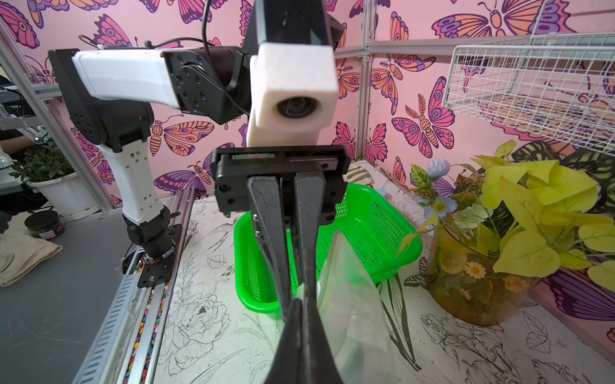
Operator: whats closer to the camera the point at (356, 82) or the point at (469, 152)
Robot: Pretty sure it's the point at (469, 152).
Operator: how far apart the point at (303, 13) and the point at (310, 325)
Use centimeters.
Robot: Estimated: 11 cm.
Operator: So is the point at (303, 13) further from the camera than 20 cm, would you say? (yes/no)
Robot: no
Operator: For this image, determine the depth of the point at (310, 325). Use centimeters.
Robot: Roughly 8 cm from the viewpoint.
